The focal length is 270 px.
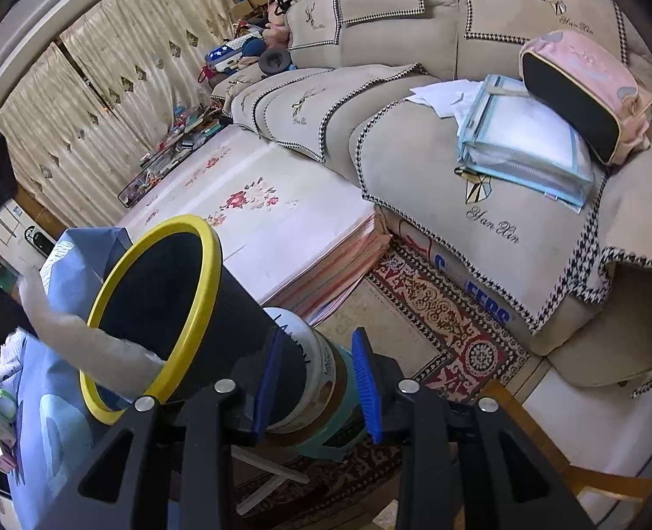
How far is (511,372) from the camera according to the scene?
56.9cm

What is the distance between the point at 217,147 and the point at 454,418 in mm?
2165

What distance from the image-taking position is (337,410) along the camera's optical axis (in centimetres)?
42.0

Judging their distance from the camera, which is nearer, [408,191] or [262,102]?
[408,191]

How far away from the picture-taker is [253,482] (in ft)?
1.95

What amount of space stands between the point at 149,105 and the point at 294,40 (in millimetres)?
1588

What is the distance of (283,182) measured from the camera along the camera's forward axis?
1.10 m

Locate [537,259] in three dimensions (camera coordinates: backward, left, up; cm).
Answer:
(-34.0, -34.8, 1.1)

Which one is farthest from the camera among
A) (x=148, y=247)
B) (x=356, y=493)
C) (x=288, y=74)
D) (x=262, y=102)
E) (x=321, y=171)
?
(x=288, y=74)

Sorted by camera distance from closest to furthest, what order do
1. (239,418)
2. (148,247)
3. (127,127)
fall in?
(239,418), (148,247), (127,127)

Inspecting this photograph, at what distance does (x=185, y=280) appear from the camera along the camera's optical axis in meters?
0.31

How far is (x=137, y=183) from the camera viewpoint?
6.728 ft

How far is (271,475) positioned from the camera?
1.961ft

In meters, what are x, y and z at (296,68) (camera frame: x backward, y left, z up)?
(-1.542, 0.199, 1.418)

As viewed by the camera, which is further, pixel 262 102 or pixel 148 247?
pixel 262 102

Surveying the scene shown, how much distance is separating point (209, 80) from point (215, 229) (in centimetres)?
182.9

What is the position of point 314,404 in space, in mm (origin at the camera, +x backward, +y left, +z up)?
(-379, 17, -218)

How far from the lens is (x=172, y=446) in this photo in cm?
5.8

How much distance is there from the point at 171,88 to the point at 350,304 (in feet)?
8.69

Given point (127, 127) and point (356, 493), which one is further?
point (127, 127)

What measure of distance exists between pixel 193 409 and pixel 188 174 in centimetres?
206.4

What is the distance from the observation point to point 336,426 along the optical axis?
0.44m

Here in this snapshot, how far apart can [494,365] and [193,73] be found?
3090 millimetres
